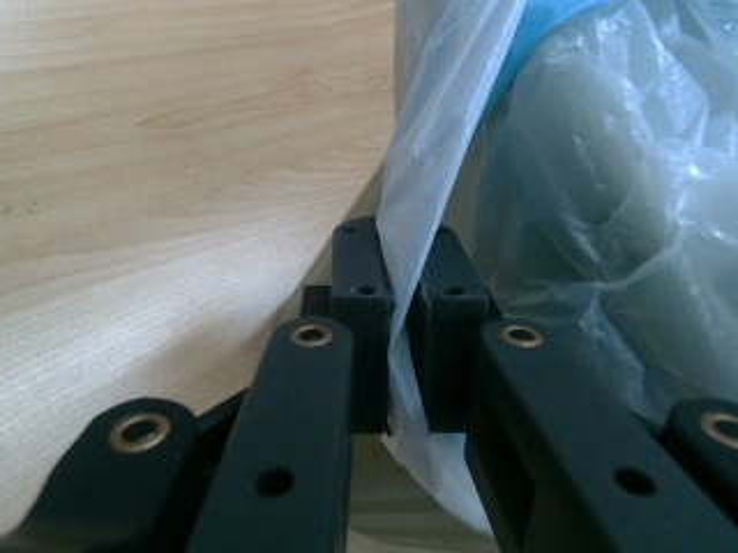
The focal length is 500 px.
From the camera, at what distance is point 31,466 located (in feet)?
0.597

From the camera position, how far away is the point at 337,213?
0.323 m

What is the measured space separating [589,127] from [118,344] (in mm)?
201

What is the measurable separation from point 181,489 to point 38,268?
0.203 m

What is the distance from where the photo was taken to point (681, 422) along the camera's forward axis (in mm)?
61

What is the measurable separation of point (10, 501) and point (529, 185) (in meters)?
0.204

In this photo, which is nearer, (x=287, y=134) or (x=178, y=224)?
(x=178, y=224)

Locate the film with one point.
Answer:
(446,150)

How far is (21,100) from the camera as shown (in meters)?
0.245

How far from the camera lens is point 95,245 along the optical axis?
9.13 inches

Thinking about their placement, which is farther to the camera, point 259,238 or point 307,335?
point 259,238

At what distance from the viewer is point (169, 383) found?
22.1cm

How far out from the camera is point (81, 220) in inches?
9.20

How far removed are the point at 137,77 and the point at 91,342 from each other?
0.543 feet

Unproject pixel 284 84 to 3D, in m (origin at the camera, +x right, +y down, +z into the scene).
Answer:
(-0.060, -0.137, 0.354)

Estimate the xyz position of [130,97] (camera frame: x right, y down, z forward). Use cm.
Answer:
(-13.6, -10.2, 28.0)

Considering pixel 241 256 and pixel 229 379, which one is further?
pixel 241 256

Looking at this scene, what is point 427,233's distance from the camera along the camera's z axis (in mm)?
94
